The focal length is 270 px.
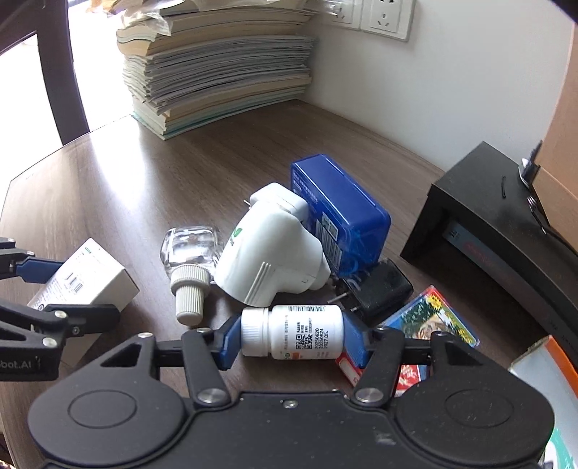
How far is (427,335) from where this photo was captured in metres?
0.15

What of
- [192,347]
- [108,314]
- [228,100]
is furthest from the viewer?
[228,100]

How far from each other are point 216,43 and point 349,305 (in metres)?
0.37

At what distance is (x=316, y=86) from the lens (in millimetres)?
438

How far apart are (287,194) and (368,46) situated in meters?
0.33

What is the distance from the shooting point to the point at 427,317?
0.16 metres

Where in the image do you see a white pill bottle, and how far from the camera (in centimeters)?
(293, 336), 12.4 centimeters

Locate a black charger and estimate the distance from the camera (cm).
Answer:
[379,289], 17.3 cm

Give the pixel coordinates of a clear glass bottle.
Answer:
[190,253]

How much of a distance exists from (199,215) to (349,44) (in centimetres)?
37.3

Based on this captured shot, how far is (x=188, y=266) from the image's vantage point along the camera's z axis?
0.544 ft

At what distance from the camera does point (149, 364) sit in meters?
0.07

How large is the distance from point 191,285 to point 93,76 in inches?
25.59

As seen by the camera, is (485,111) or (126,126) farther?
(126,126)

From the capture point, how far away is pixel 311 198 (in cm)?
19.4

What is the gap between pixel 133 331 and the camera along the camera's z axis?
6.30 inches

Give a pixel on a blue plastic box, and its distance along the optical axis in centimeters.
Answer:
(340, 213), 16.6 centimeters

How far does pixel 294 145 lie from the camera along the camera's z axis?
33.7 centimetres

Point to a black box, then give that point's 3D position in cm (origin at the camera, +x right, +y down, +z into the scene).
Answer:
(499, 231), at (13.8, -1.4, 13.9)

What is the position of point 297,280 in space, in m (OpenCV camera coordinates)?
(0.004, 0.016, 0.157)

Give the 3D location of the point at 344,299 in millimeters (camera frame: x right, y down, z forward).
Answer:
(36, 31, 177)

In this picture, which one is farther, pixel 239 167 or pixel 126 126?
pixel 126 126
